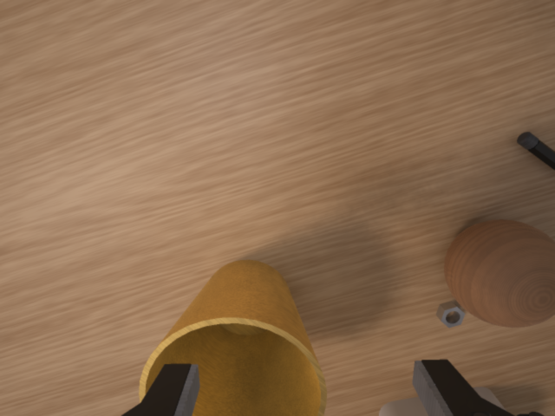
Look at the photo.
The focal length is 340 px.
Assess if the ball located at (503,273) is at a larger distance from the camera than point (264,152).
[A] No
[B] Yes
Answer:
[A]
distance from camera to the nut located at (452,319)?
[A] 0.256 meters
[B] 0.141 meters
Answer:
[A]
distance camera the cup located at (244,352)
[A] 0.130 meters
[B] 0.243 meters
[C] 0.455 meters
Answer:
[B]
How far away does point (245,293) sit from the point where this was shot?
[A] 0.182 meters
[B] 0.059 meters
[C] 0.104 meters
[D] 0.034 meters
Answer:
[A]
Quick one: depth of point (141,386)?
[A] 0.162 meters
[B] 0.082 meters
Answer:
[A]
